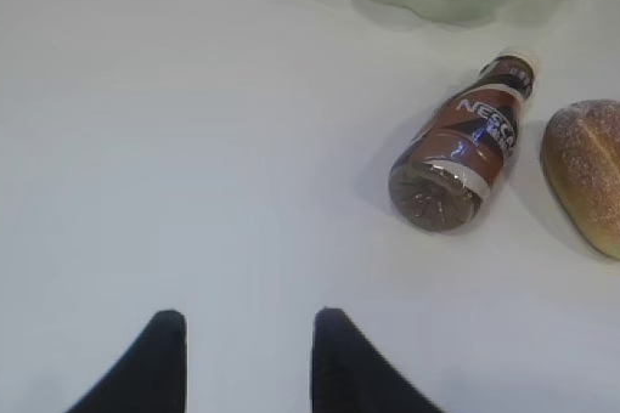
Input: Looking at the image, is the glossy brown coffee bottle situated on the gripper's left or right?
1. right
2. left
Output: 1. right
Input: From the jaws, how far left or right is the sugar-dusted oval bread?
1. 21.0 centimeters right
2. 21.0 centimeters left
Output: 1. 21.0 centimeters right
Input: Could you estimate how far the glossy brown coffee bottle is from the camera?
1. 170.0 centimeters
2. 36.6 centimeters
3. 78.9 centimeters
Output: 2. 36.6 centimeters
